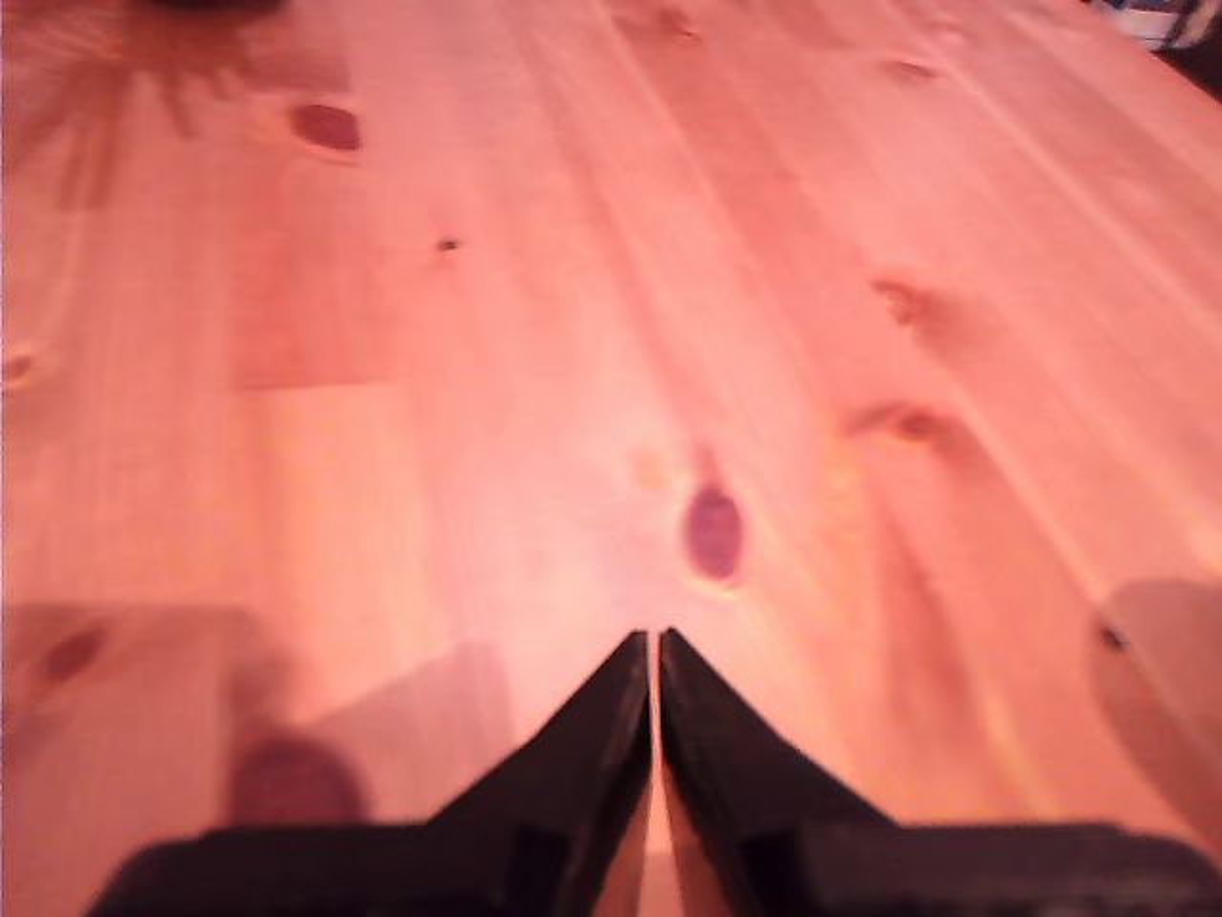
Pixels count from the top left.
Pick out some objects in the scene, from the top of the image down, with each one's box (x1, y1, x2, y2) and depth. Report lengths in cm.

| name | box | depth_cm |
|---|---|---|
| dark round object | [290, 103, 361, 151] | 36.4 |
| dark round object | [684, 485, 743, 581] | 25.2 |
| dark round object | [42, 627, 105, 682] | 19.8 |
| dark round object | [229, 736, 367, 825] | 18.7 |

